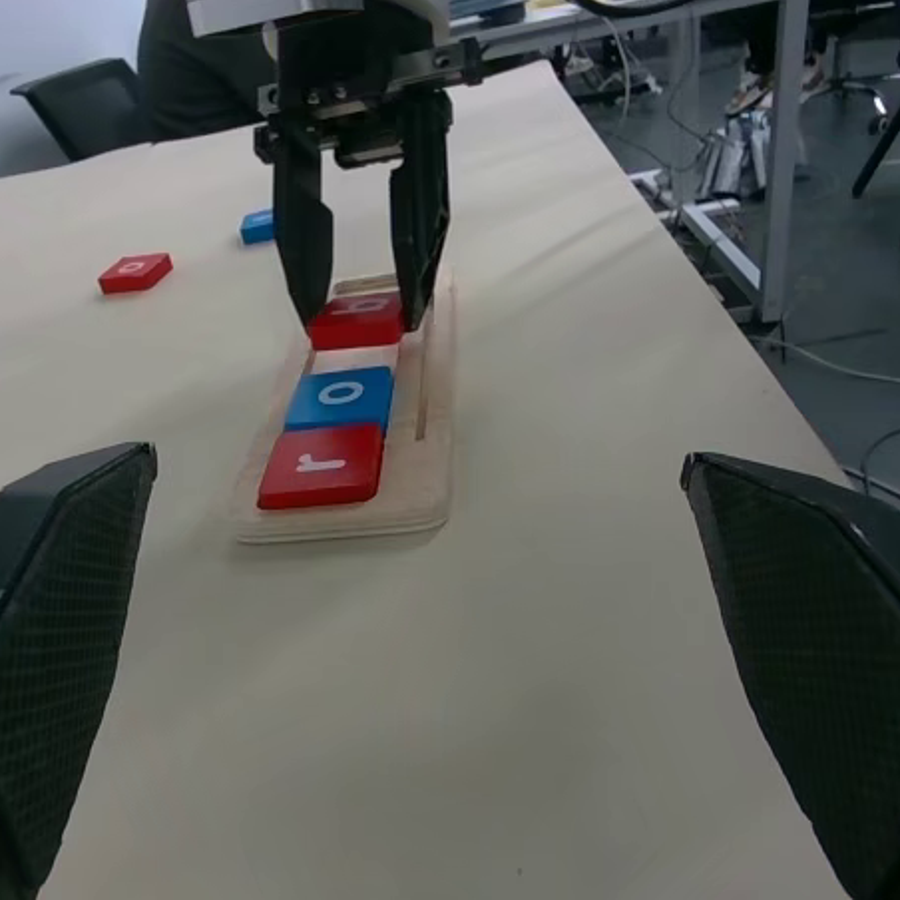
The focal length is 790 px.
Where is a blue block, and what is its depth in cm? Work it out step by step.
Pixel: (353, 397)
Edges: (291, 400), (390, 397)
Size in the image = √((390 - 291)² + (400 - 397)²) = 99 px
Physical size ≈ 3.2 cm
Distance = focal length × physical size / size in the image = 790 × 3.2 / 99 = 25.5 cm
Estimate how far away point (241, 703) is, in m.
0.167
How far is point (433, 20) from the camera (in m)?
0.237
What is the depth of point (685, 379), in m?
0.243
